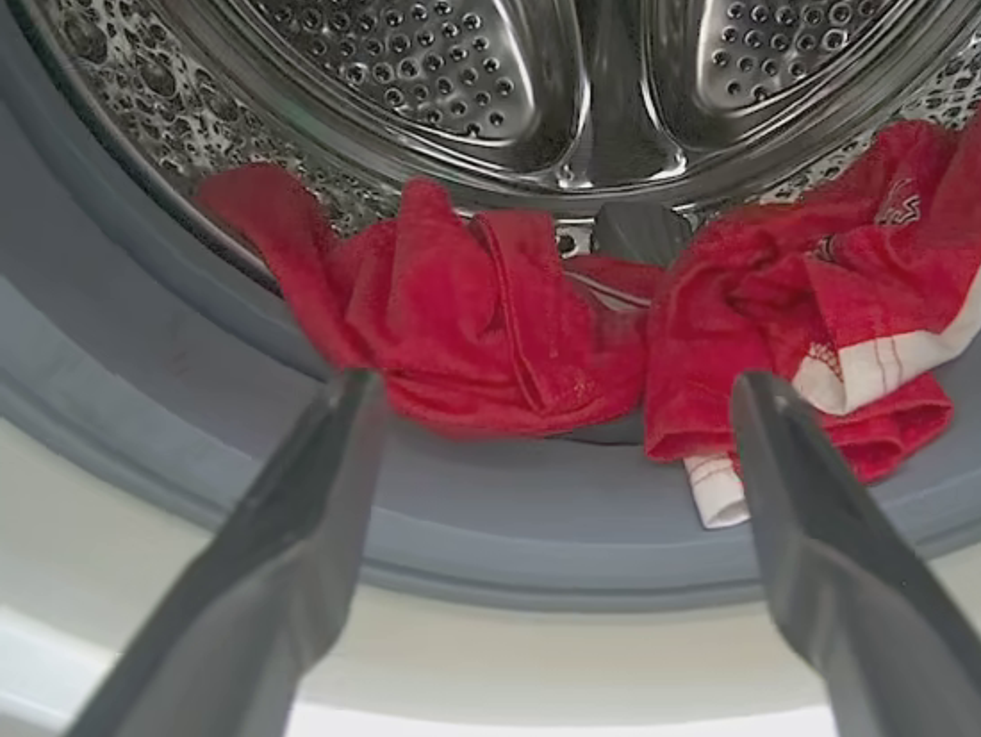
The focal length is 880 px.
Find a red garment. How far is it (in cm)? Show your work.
Pixel: (434, 300)
Opposite edges: (264, 259), (644, 364)
Size in pixels = √((644 - 264)² + (364 - 259)²) = 394 px
Physical size ≈ 11.8 cm
Distance from the camera = focal length × physical size / size in pixels = 880 × 11.8 / 394 = 26.4 cm
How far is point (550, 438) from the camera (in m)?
0.252
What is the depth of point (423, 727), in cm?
23.4
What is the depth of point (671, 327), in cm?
26.7
